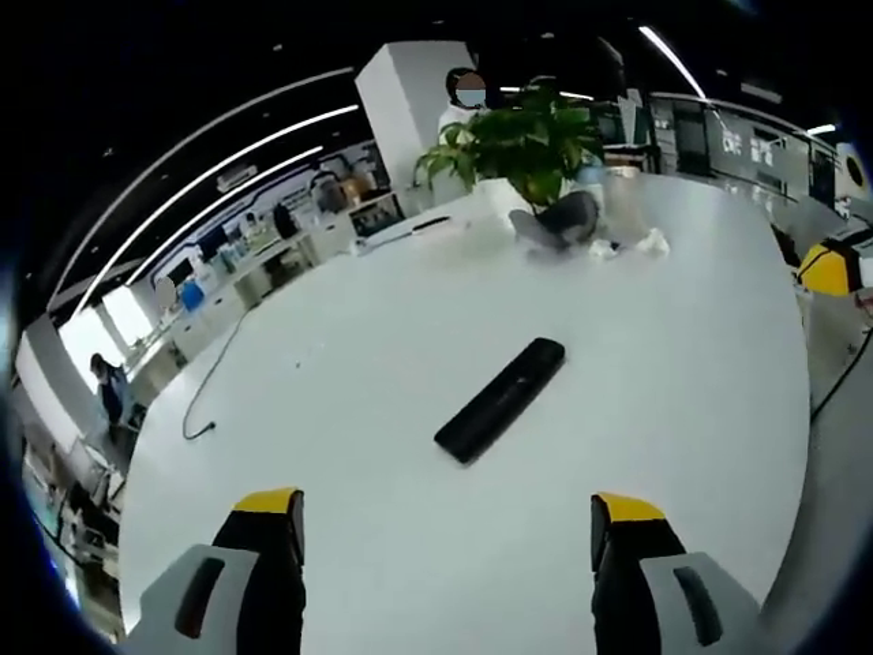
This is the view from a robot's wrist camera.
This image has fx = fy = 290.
[request] Could you tell me the width of the slim black rectangular remote control? Answer in mm. A rough figure will do. Use a full sentence.
[reply] To fit around the slim black rectangular remote control, the fingers should spread 40 mm.
[request] How far back from the lens is the round white table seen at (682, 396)? Answer in mm. A rough figure will do. Use a full sentence.
[reply] The estimated depth of the round white table from the camera is 193 mm.
[request] What is the true 3D distance from the round white table to the slim black rectangular remote control seen at (501, 399)? Answer in mm. A rough figure will do. Use a full sentence.
[reply] The round white table and the slim black rectangular remote control sit about 169 mm from each other.
